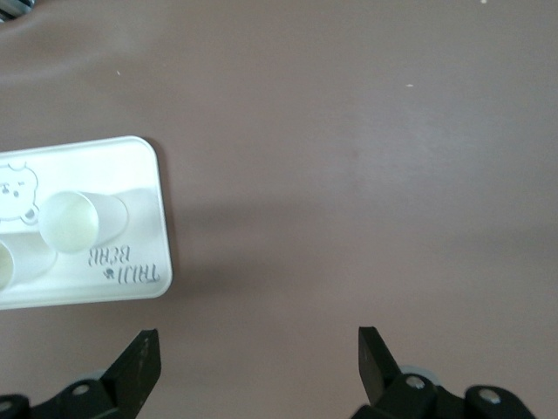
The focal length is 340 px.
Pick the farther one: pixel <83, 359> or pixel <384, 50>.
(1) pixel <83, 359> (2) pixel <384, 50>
1
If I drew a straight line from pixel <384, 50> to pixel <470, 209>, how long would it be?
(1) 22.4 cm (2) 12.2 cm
1
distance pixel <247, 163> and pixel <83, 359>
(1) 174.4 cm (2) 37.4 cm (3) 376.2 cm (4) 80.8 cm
2
